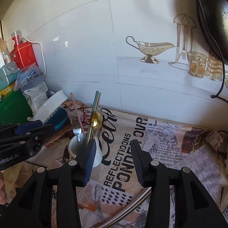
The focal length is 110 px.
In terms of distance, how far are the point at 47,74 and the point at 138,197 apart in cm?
64.0

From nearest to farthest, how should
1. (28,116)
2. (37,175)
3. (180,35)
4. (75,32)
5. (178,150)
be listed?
(37,175) < (180,35) < (75,32) < (178,150) < (28,116)

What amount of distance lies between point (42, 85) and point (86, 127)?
0.939 ft

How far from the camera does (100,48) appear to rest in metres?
0.292

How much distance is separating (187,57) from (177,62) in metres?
0.035

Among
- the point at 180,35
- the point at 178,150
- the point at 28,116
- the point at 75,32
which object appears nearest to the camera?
the point at 180,35

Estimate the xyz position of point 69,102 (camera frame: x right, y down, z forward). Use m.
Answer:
(-0.185, -0.050, 0.425)

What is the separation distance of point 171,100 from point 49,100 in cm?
42.9

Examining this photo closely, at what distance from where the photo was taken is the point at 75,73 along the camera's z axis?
0.392 metres

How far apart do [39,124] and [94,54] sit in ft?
0.889

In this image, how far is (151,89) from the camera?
33.1 centimetres

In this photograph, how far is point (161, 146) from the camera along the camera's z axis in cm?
35.4

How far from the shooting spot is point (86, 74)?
38.3 centimetres

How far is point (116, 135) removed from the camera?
16.37 inches

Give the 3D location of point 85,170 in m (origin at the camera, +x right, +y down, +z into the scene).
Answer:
(-0.022, 0.043, 0.073)

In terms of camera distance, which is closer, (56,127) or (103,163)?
(103,163)

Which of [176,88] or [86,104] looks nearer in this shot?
[176,88]

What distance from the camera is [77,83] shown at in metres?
0.426

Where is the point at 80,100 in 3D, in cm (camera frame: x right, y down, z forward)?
(-15.6, -6.4, 49.1)

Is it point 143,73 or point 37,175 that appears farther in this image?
point 143,73

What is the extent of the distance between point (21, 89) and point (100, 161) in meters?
0.395

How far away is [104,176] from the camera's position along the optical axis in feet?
0.982

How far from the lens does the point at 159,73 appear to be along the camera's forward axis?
284mm
